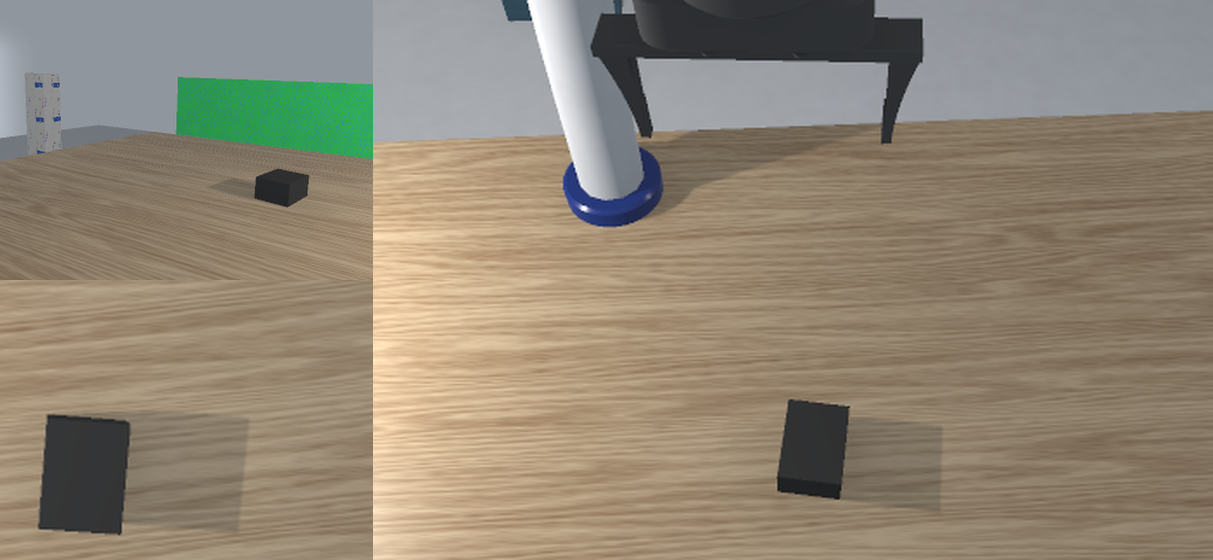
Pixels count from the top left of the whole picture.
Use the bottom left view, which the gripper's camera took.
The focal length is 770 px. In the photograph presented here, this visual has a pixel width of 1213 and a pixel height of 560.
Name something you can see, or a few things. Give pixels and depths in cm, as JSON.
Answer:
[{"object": "block", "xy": [84, 474], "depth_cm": 41.5}]

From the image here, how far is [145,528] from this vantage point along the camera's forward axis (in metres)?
0.453

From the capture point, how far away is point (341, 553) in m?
0.476

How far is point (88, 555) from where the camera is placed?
448 millimetres

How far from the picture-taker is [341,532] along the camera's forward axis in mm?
475
